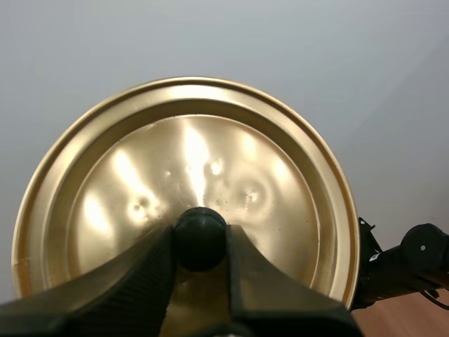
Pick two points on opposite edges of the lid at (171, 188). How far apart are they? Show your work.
True size ≈ 16.3 cm
Edges: (30, 184), (350, 194)
Size in pixels = sqrt((350 - 30)^2 + (194 - 184)^2) = 320 px
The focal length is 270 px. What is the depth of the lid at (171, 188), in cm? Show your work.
Distance from the camera = focal length * true size / size in pixels = 270 * 16.3 / 320 = 13.8 cm
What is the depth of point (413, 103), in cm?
52.0
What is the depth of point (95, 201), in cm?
14.1
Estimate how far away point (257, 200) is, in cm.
14.9
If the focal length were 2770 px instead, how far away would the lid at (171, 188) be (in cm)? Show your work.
Distance from the camera = focal length * true size / size in pixels = 2770 * 16.3 / 320 = 141.1 cm
